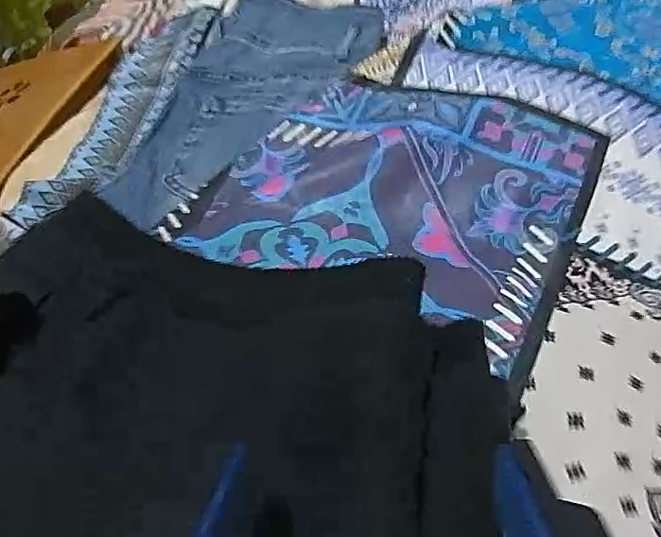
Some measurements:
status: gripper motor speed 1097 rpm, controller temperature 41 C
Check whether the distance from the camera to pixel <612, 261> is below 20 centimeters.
No
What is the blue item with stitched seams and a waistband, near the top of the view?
A pair of jeans
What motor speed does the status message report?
1097 rpm
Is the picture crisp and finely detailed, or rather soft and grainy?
Rather soft and grainy
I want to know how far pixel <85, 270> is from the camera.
Approx. 18 centimeters
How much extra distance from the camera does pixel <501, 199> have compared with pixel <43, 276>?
Approx. 9 centimeters
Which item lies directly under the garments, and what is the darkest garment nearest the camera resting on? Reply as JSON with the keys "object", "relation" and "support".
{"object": "black garment", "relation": "on", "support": "patterned patchwork fabric"}
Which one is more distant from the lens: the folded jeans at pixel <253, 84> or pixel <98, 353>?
The folded jeans at pixel <253, 84>
